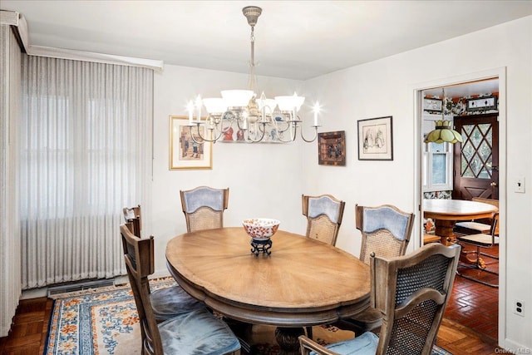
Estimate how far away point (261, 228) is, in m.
2.461
